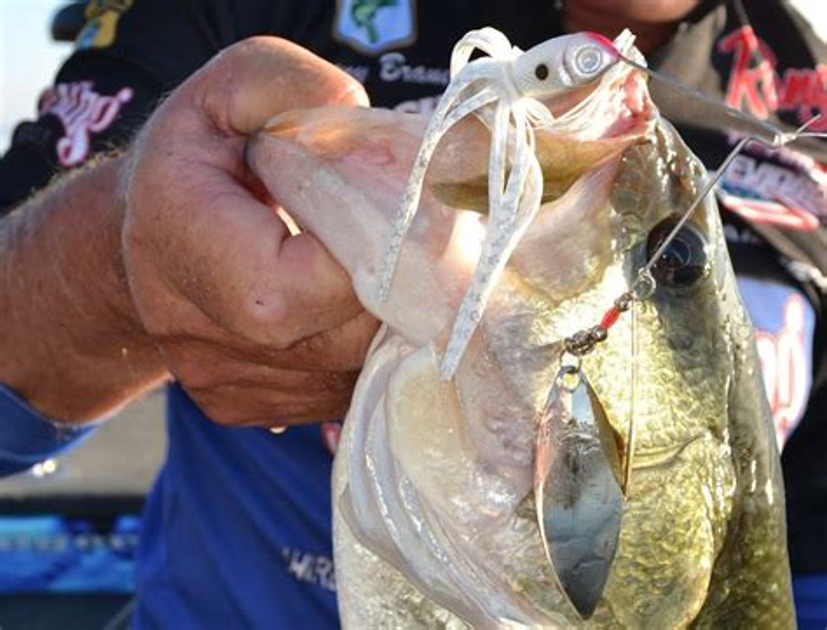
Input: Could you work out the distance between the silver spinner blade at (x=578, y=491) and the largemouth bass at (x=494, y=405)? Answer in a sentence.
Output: The direct distance between the silver spinner blade at (x=578, y=491) and the largemouth bass at (x=494, y=405) works out to 30 millimeters.
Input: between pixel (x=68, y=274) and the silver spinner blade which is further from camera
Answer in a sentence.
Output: When pixel (x=68, y=274) and the silver spinner blade are compared by camera distance, the farther is pixel (x=68, y=274).
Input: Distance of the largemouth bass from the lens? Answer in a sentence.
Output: From where the picture was taken, the largemouth bass is about 482 millimeters away.
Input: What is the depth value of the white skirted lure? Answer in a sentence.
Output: The image puts the white skirted lure at a depth of 454 millimeters.
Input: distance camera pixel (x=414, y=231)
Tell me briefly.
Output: Pixel (x=414, y=231) lies at roughly 474 millimeters from the camera.
